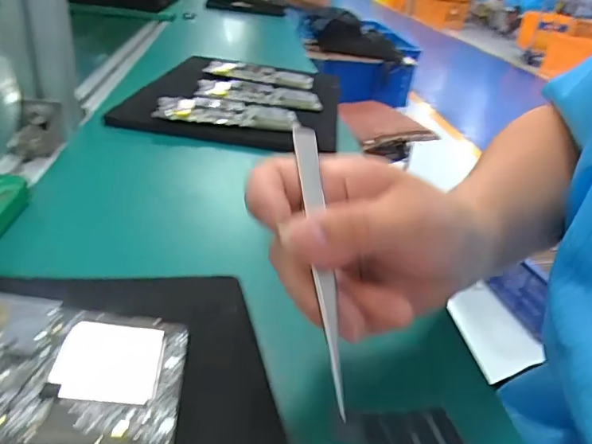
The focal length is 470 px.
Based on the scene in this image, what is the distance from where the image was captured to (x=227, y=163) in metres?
0.481

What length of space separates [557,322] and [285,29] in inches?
45.45

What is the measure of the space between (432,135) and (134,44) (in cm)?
79.5

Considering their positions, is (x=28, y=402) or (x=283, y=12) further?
(x=283, y=12)

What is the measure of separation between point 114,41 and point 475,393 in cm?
106.1

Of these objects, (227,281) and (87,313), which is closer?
(87,313)

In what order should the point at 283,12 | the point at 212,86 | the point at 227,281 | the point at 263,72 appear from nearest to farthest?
the point at 227,281 → the point at 212,86 → the point at 263,72 → the point at 283,12

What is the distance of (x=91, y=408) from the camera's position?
189 mm

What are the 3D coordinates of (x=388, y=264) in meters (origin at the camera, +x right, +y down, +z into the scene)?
(0.040, 0.018, 0.204)

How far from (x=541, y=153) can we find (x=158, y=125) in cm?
34.7

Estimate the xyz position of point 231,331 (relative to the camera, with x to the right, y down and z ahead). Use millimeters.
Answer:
(-34, 58, 251)

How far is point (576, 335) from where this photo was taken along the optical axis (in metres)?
0.226

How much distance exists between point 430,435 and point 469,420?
0.025 meters

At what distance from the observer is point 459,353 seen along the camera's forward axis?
0.275 m

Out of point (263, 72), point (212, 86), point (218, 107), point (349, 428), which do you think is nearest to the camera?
point (349, 428)

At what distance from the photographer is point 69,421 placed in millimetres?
183

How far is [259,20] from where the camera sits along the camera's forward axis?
118.8 centimetres

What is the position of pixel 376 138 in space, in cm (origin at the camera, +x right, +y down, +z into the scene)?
(20.8, -21.4, 120.9)

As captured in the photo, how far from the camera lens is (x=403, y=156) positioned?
130.8cm

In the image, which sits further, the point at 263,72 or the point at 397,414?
the point at 263,72

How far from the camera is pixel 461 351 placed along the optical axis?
0.277m

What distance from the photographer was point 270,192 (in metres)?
0.192

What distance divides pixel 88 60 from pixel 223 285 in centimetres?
100.9
